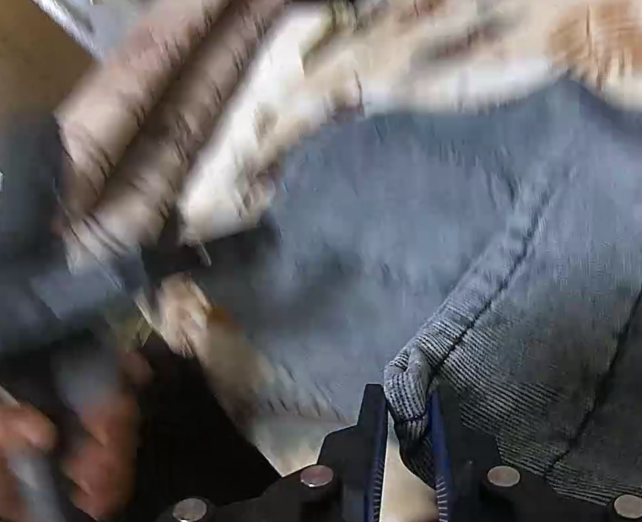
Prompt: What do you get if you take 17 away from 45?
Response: 28

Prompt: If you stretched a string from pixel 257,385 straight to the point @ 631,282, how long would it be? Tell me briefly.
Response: Close to 9.3 in.

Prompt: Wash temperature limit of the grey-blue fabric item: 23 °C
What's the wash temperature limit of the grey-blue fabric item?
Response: The wash temperature limit of the grey-blue fabric item is 23 °C.

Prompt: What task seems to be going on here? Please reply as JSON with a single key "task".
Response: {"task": "handling a piece of grey-blue fabric with a gripper"}

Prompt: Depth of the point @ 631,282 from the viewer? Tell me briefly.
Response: Its depth is about 4.8 in.

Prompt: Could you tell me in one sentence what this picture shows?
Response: A close view from a gripper shows its black jaws at a piece of grey-blue fabric with stitched seams, lying on patterned cloth, with a blurry hand and dark device at the left.

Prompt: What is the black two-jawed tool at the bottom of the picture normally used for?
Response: Gripping and picking up objects

